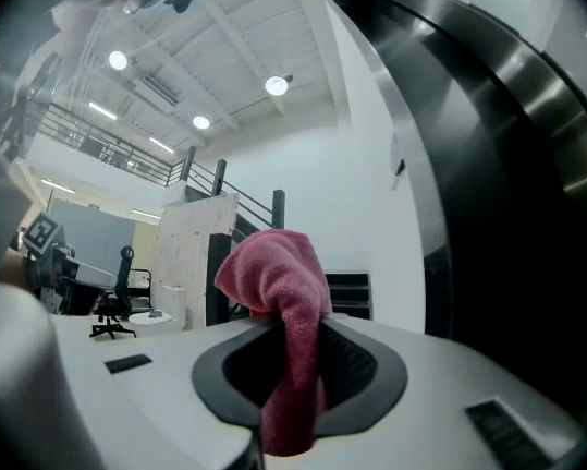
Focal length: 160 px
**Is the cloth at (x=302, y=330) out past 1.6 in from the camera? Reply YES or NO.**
YES.

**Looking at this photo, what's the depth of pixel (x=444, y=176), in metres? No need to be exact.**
0.12

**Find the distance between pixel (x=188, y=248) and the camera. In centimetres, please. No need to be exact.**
180

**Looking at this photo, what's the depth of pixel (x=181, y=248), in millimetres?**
1867

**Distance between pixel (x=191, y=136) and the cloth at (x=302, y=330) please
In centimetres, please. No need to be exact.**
611

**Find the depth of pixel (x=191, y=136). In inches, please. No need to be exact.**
166

